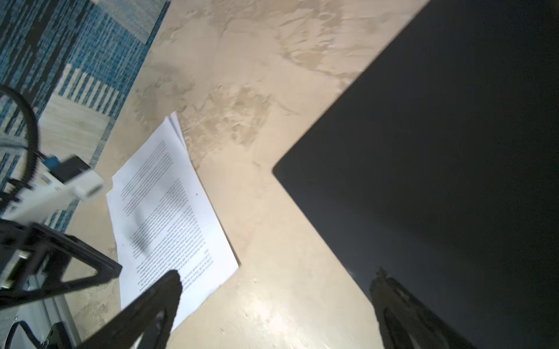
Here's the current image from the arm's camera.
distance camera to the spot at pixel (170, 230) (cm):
31
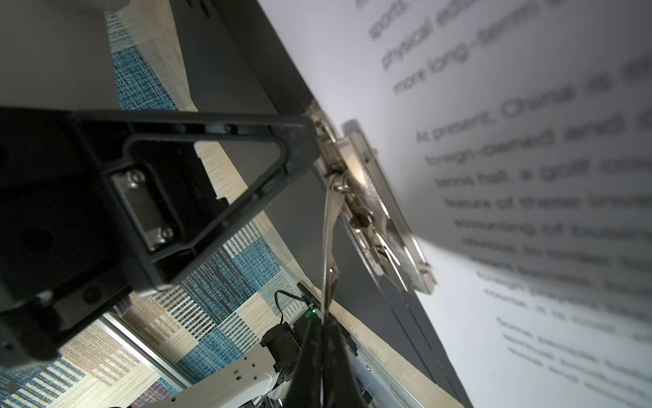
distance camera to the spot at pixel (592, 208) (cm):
4
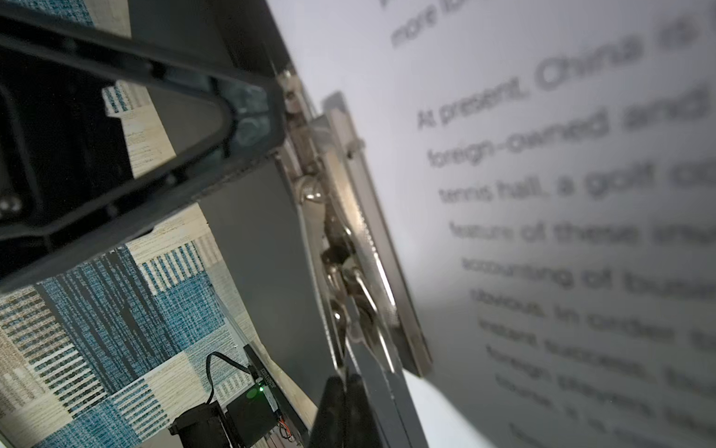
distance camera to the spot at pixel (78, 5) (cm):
47
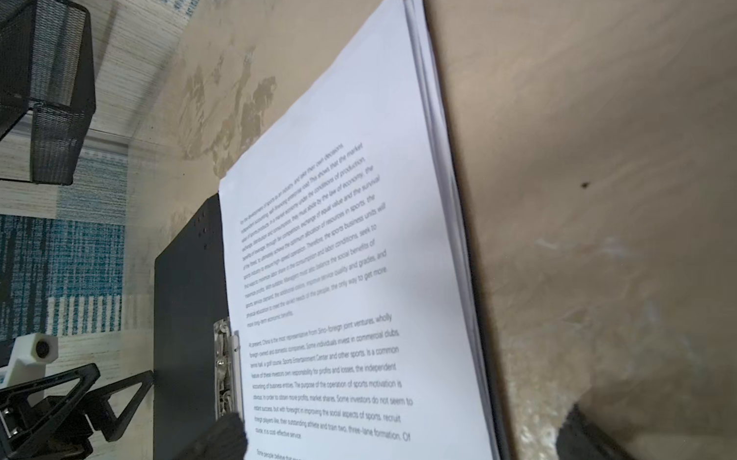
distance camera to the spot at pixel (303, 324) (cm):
20
